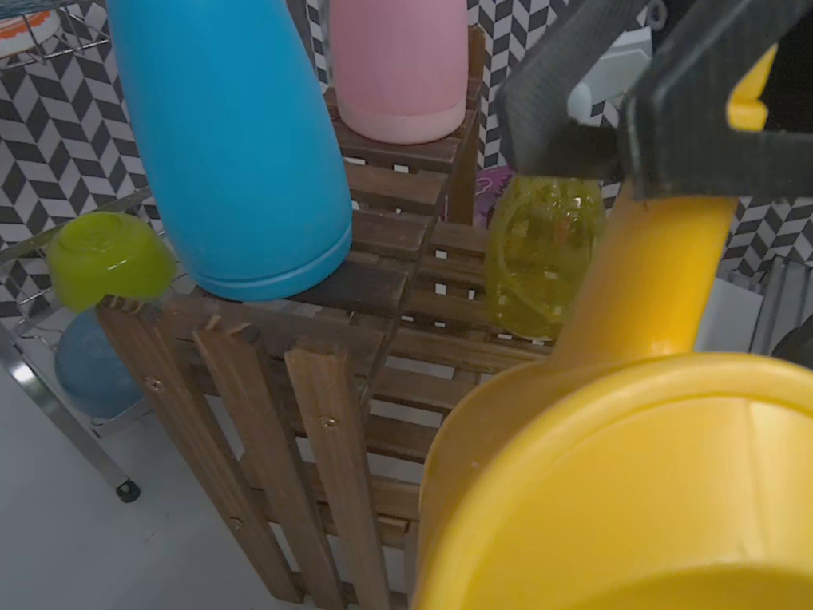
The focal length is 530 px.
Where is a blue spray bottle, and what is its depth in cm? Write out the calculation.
Position in the image: (224, 113)
Edge pixels: (126, 103), (303, 47)
Apparent span = √((303 − 126)² + (103 − 47)²) = 186 px
Actual span ≈ 6.9 cm
Distance = focal length × actual span ÷ apparent span = 530 × 6.9 ÷ 186 = 19.7 cm
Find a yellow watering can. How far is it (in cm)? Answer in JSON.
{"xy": [688, 529], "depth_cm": 7.3}
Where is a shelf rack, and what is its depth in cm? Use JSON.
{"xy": [307, 396], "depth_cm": 22.0}
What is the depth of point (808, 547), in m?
0.074
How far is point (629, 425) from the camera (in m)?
0.073
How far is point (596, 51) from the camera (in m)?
0.111
